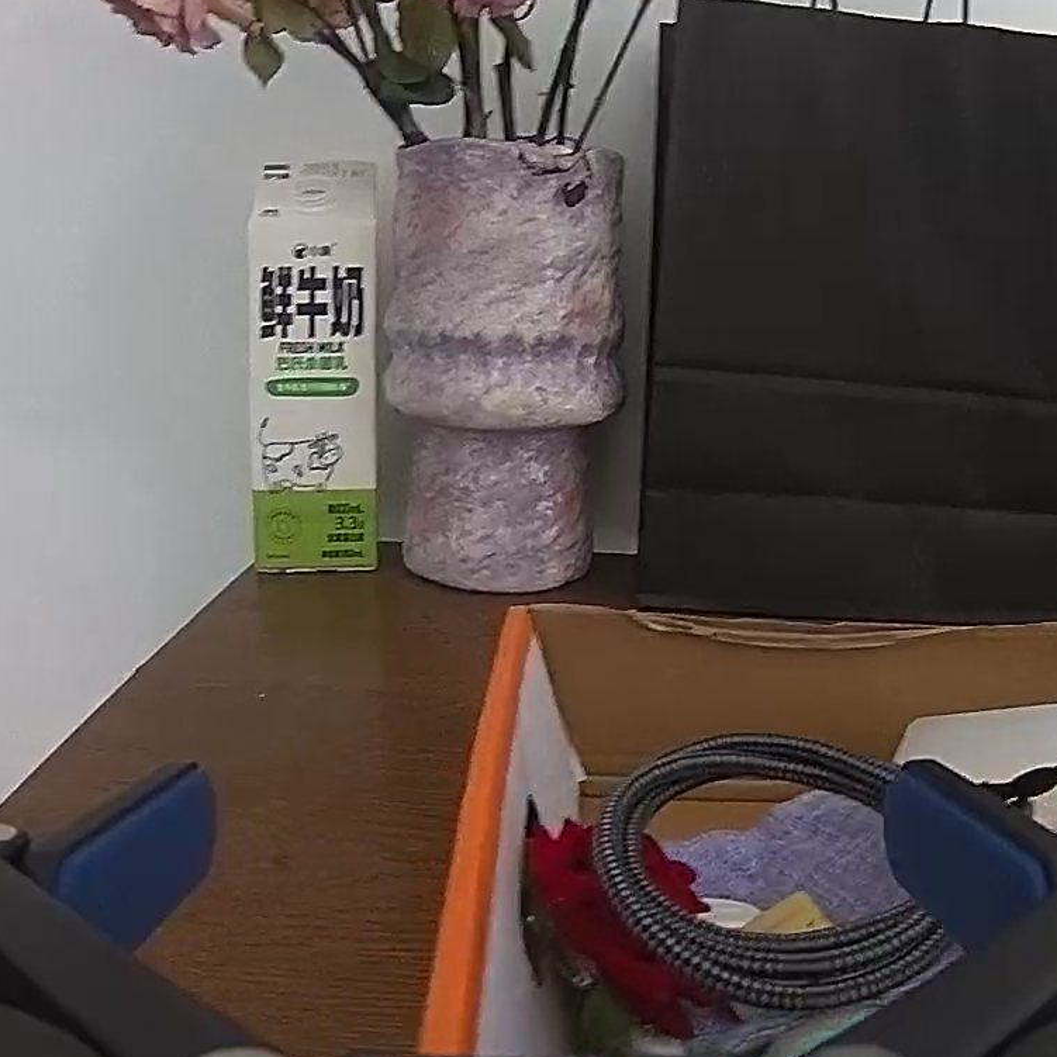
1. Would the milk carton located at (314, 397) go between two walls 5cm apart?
no
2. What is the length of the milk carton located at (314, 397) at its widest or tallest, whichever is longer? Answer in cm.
23.5cm
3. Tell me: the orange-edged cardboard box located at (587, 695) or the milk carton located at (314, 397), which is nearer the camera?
the orange-edged cardboard box
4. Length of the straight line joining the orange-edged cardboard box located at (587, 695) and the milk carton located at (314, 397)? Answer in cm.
29.0cm
